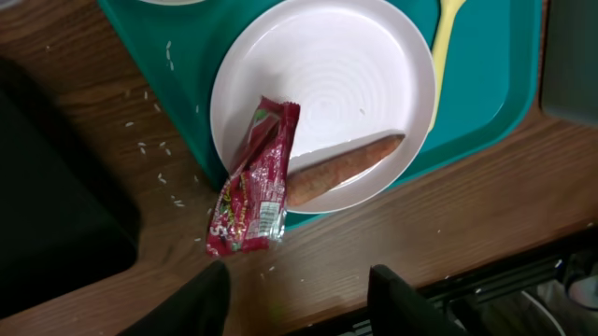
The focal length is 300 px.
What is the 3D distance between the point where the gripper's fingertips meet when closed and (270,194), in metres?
0.147

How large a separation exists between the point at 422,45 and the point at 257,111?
14.3cm

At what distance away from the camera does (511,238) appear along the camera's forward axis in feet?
1.340

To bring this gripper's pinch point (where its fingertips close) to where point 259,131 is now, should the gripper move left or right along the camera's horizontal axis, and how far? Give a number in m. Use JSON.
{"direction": "left", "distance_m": 0.030}

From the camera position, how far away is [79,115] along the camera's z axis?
233 millimetres

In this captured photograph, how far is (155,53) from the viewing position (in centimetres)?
21.7

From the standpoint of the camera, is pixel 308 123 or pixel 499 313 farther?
pixel 499 313

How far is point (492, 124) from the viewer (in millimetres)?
305

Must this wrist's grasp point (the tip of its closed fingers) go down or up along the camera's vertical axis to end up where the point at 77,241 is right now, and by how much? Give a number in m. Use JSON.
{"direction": "down", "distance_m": 0.035}

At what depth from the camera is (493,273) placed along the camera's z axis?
423mm

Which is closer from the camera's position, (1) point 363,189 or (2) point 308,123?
(2) point 308,123

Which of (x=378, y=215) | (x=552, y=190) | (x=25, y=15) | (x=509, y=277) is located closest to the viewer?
(x=25, y=15)

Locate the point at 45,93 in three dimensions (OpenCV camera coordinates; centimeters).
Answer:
(-18.8, -5.6, 22.2)

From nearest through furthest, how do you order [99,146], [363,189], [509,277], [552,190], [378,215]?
[99,146]
[363,189]
[378,215]
[552,190]
[509,277]

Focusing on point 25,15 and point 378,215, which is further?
point 378,215

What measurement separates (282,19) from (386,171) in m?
0.164

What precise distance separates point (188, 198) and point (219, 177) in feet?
0.150

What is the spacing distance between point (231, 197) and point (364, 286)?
0.251 meters

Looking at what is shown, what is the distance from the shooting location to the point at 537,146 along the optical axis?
1.103 feet

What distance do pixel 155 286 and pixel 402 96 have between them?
1.055 ft

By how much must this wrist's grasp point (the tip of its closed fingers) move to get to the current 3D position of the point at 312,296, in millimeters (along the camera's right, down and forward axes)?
(17, 130, 293)

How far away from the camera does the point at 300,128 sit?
0.268 meters

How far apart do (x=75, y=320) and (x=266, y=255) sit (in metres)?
0.225

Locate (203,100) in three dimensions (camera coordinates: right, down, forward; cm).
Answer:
(-7.7, -5.5, 24.2)

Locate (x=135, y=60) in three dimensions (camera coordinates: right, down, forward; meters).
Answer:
(-0.113, -0.075, 0.208)

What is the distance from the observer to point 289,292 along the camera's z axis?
1.239 feet

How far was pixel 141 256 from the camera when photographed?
0.309 m
